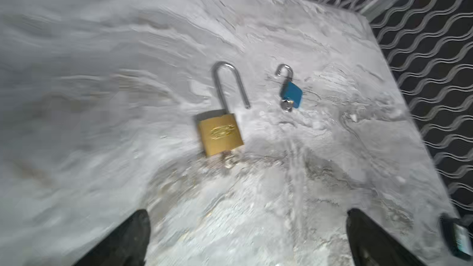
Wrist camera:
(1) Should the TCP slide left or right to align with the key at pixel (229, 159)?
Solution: Pretty sure it's left.
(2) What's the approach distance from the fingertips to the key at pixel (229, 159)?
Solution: I'd say 6.3 inches.
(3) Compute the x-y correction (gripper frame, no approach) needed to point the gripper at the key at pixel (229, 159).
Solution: The gripper should go 1.0 inches to the left and 4.0 inches down.
